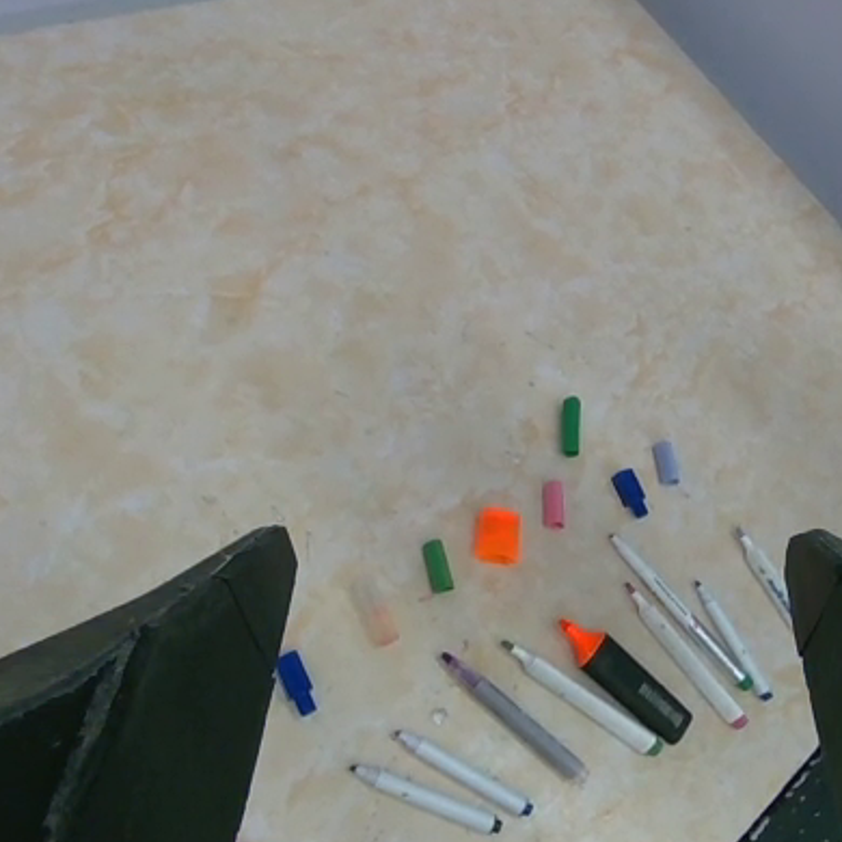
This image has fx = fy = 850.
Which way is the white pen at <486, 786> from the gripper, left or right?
left
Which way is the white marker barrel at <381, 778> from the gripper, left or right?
left
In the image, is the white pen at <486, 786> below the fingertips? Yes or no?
yes
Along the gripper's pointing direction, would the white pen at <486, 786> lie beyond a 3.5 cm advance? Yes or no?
yes
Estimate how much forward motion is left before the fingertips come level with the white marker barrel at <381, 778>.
0.066 m
